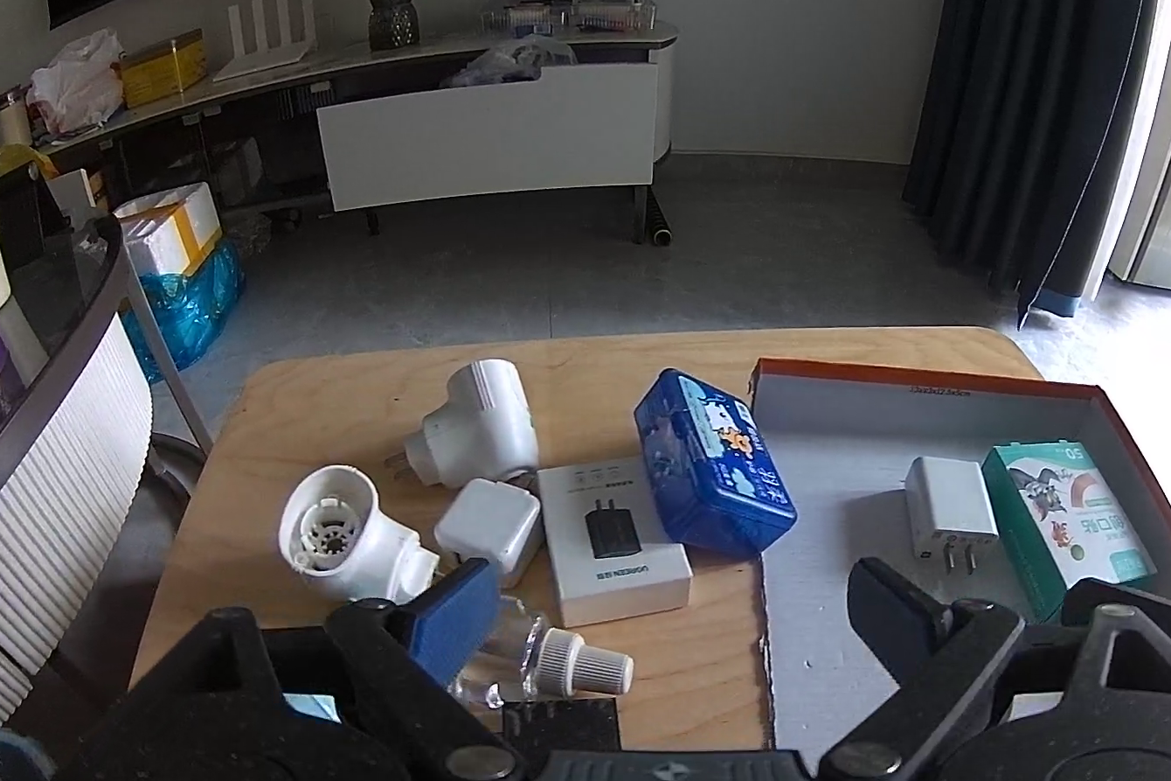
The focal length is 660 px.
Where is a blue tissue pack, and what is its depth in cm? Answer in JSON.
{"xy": [715, 483], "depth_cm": 25.6}
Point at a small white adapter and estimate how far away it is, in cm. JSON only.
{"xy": [948, 498], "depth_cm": 28.4}
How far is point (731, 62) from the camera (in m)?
1.303
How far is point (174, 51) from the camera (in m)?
0.862
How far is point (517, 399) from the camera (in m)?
0.300
